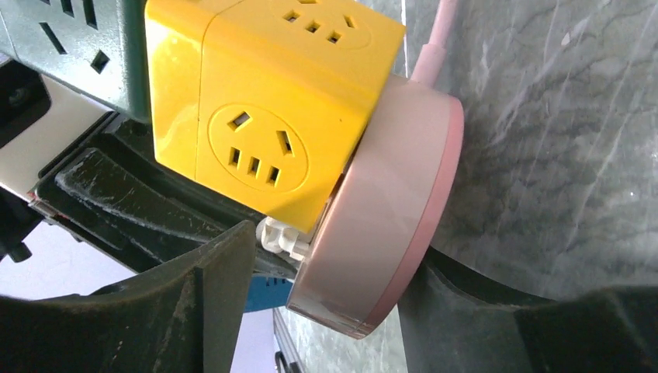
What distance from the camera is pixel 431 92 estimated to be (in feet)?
0.336

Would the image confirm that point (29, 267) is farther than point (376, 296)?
Yes

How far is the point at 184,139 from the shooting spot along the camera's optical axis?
0.341 feet

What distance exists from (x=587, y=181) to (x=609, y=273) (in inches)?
0.98

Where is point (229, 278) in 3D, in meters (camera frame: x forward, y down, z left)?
(0.110, 0.031, 0.035)

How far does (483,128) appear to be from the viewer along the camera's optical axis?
12.7 cm

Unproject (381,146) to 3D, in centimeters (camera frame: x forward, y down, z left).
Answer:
(9.2, -1.1, -1.3)

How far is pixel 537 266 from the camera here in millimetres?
109

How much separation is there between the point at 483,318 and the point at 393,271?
4.2 cm

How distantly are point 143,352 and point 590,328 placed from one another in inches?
2.79

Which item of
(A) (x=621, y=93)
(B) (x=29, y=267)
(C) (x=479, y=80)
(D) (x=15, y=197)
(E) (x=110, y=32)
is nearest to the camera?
(A) (x=621, y=93)

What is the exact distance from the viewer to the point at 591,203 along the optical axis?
0.092m

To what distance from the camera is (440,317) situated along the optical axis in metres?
0.077

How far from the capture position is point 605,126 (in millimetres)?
87

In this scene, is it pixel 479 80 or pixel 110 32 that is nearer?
pixel 110 32

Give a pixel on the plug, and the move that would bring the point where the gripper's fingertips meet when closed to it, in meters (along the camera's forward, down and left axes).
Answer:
[282,237], offset (-0.002, 0.004, 0.017)

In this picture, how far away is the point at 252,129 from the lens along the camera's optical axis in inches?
3.67

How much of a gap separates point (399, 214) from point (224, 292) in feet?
0.197
